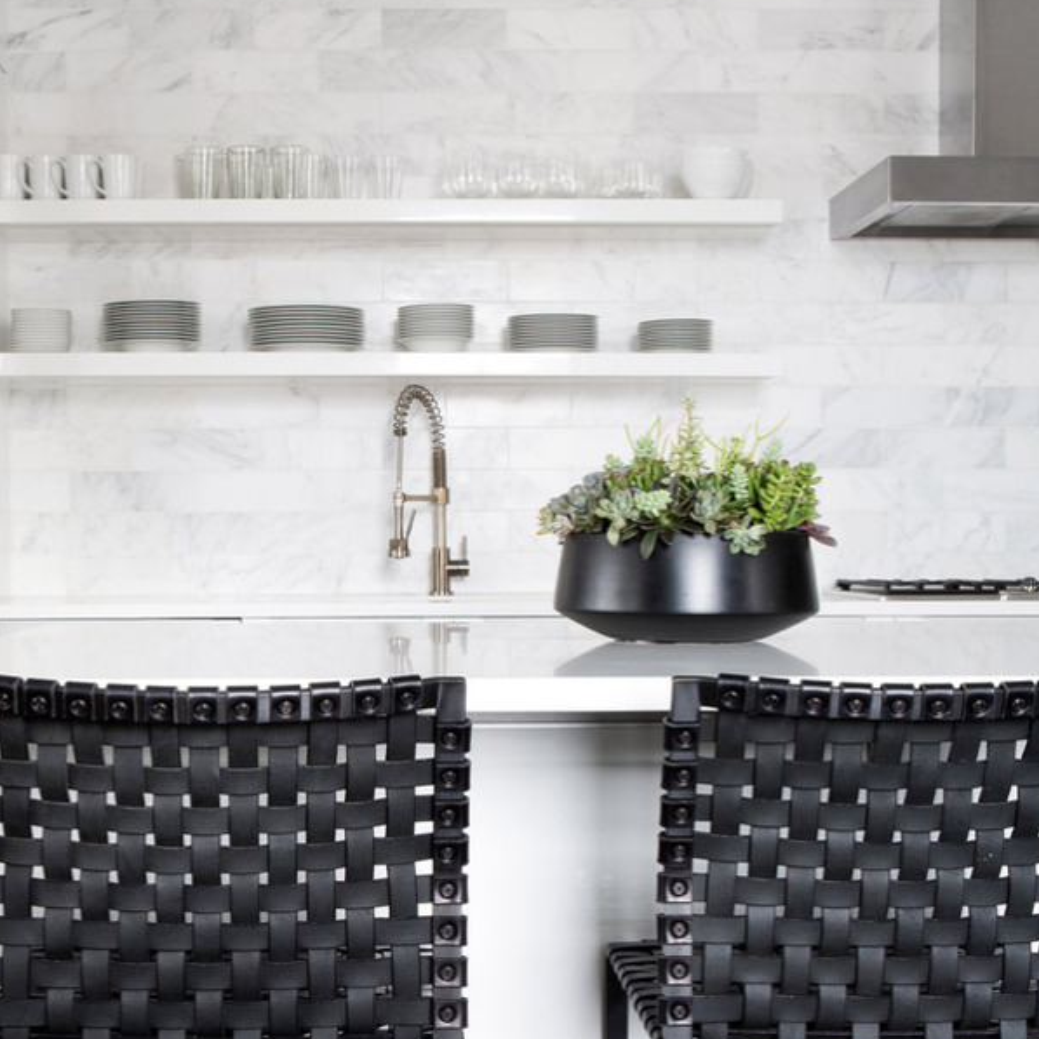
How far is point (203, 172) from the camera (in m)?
4.059
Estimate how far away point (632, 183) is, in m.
4.109
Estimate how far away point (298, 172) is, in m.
4.051
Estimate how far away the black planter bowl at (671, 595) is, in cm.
195.9
